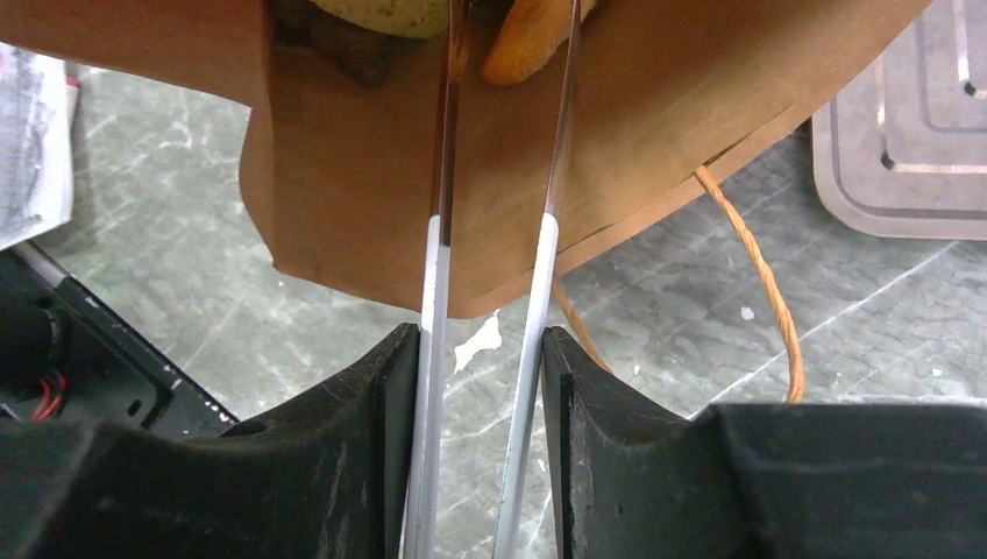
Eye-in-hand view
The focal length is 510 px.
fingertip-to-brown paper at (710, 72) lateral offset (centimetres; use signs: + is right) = +8.5
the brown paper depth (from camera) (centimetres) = 19.3
